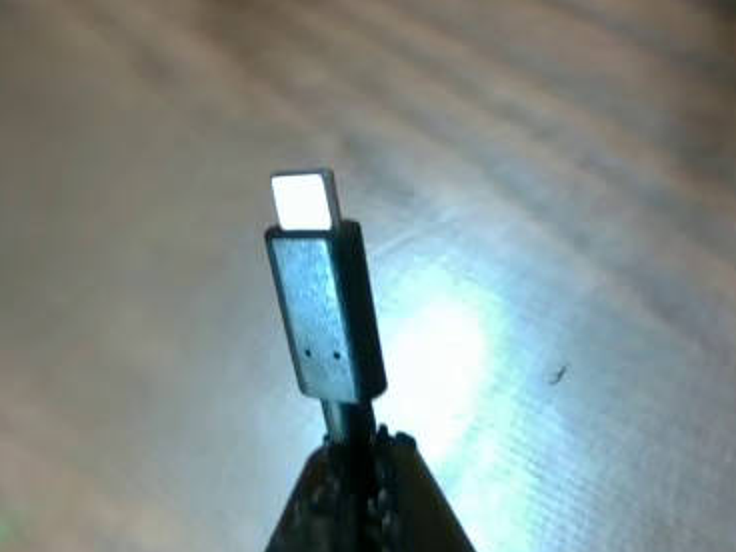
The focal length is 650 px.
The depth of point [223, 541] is 10.2 inches.
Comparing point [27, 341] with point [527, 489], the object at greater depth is point [27, 341].
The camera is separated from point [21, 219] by 10.2 inches.
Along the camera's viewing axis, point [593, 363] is 6.8 inches out.
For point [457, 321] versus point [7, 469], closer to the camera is point [457, 321].
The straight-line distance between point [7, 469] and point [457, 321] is 10.2 inches.
